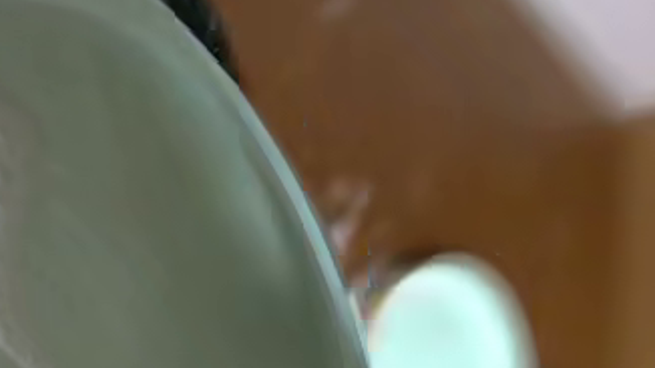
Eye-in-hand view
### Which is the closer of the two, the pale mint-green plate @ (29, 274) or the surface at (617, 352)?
The pale mint-green plate @ (29, 274) is nearer the lens.

